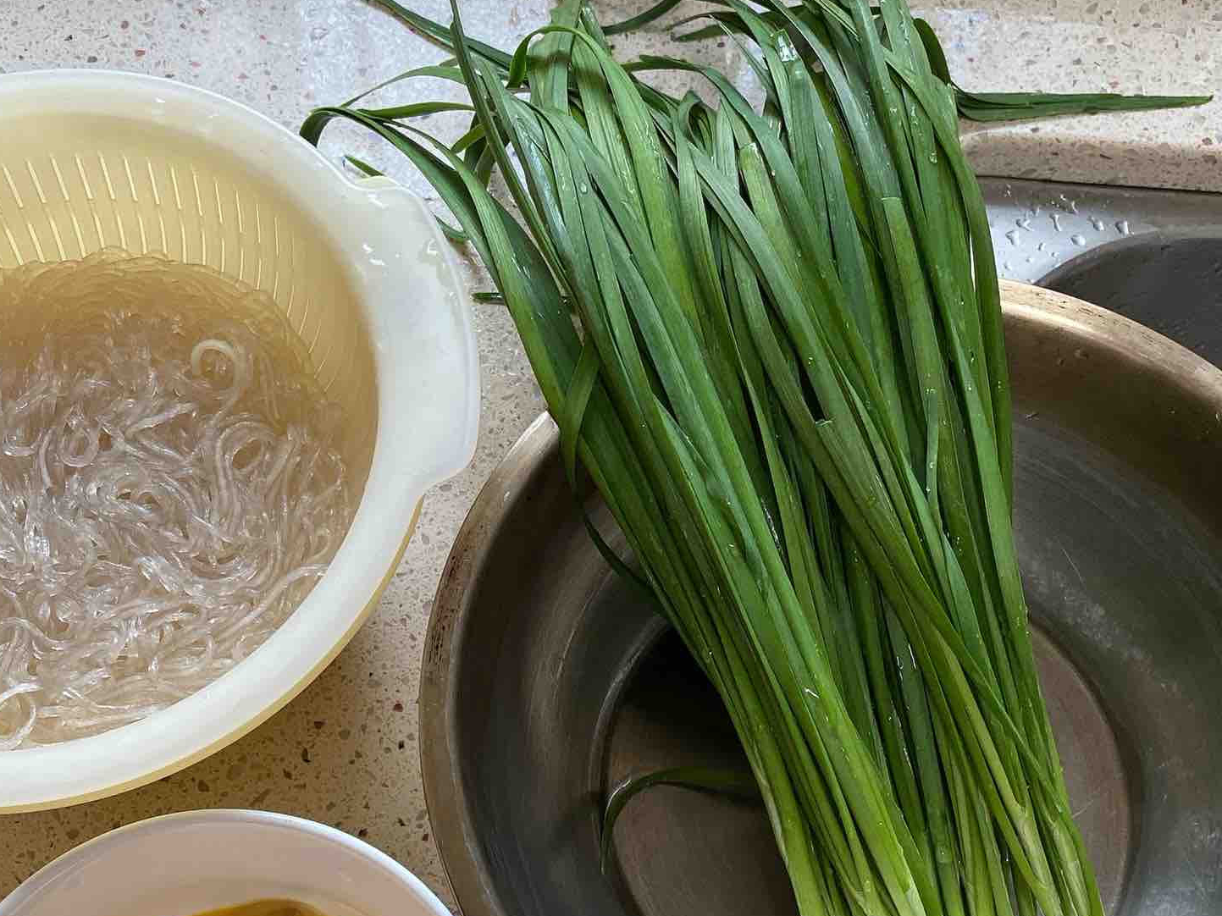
[INFO] approx. length of the colander handle: 7.8 cm
